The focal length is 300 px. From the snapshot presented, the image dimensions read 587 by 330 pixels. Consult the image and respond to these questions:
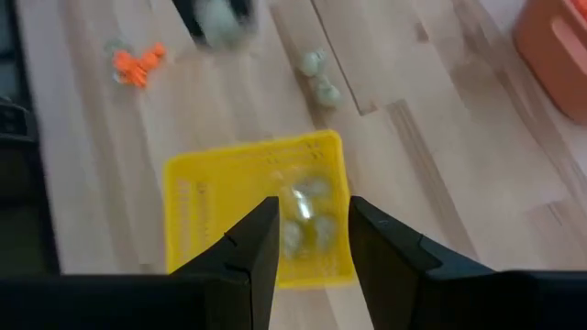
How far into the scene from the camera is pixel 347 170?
27.7cm

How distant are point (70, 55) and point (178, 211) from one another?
0.910 feet

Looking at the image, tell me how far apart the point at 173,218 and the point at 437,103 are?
0.254 meters

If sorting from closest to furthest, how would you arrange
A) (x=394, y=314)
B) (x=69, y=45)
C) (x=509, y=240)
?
(x=394, y=314)
(x=509, y=240)
(x=69, y=45)

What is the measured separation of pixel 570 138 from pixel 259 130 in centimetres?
26.9

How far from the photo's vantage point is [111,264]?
0.316 m

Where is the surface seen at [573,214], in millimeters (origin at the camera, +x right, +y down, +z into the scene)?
(224, 41, 234)

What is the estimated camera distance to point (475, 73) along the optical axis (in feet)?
0.870

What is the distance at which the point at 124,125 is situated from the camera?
1.110 ft

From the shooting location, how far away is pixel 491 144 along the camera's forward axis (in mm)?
254

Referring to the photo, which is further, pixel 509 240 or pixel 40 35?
pixel 40 35

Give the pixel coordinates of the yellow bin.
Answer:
[188,243]

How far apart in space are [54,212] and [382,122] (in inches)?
14.81

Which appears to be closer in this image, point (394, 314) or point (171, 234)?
point (394, 314)

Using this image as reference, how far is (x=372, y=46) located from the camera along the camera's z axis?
0.290m

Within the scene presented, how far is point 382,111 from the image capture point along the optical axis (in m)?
0.278

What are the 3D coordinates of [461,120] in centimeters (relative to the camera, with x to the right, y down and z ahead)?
(15.1, -3.7, 26.2)

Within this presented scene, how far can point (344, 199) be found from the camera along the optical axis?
0.732 ft
